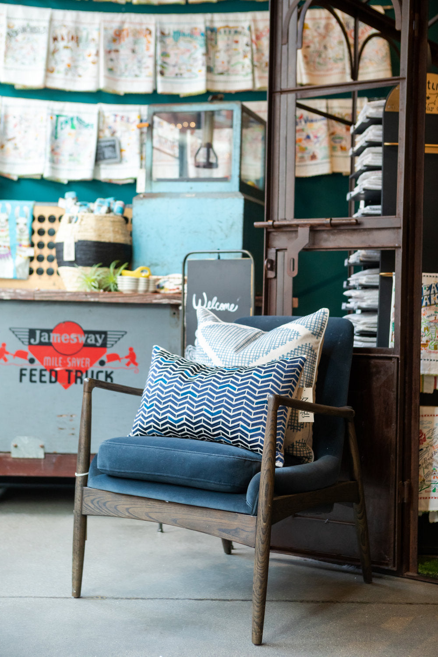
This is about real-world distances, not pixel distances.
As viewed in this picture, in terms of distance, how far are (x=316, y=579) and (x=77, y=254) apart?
87.4 inches

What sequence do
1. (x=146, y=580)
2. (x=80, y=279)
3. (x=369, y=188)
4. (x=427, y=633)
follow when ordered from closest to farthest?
(x=427, y=633)
(x=146, y=580)
(x=369, y=188)
(x=80, y=279)

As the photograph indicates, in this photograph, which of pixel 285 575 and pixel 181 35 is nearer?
pixel 285 575

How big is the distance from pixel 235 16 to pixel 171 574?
367 centimetres

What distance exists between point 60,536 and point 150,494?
107 centimetres

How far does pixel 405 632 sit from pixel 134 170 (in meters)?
3.48

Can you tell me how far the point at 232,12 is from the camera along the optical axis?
14.8ft

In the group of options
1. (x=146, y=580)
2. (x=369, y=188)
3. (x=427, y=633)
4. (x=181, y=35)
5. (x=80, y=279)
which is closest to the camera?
(x=427, y=633)

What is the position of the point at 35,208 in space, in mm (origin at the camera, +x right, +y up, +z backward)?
(-1179, 771, -4207)

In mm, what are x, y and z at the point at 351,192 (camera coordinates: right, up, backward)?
(616, 628, -3029)

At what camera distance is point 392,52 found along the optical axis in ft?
14.2

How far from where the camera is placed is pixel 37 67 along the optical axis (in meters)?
4.48

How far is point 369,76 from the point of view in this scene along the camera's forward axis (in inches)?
167

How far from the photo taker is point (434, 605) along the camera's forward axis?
2.10 metres

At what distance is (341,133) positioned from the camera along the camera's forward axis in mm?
4410

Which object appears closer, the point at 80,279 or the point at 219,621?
the point at 219,621

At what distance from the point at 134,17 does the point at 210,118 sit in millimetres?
1189

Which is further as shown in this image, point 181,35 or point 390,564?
point 181,35

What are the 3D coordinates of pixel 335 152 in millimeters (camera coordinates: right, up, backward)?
(783, 1188, -4406)

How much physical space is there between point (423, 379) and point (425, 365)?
0.07m

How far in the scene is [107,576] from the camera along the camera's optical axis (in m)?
2.28

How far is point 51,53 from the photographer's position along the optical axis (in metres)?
4.50

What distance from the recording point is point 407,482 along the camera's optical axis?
239 centimetres
